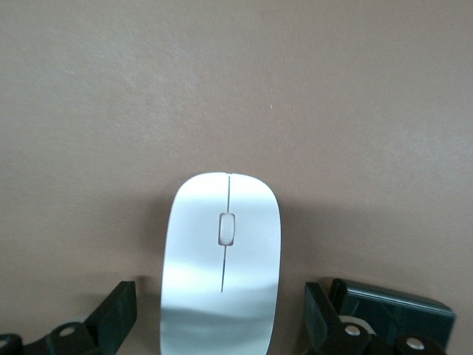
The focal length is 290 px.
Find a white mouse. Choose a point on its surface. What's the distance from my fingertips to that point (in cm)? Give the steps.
Where the fingertips would meet: at (220, 289), depth ≈ 16.4 cm
White mouse: at (221, 259), depth ≈ 14.6 cm
Ahead = object depth − fingertip depth = 14.6 − 16.4 = -1.8 cm
Right of the fingertips ≈ 0.1 cm
Down from the fingertips ≈ -2.2 cm
Straight-line distance = √(ahead² + right² + down²) = √((-1.8)² + 0.1² + (-2.2)²) = 2.8 cm
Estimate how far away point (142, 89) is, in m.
0.149
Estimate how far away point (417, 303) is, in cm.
15.5
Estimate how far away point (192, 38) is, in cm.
15.0
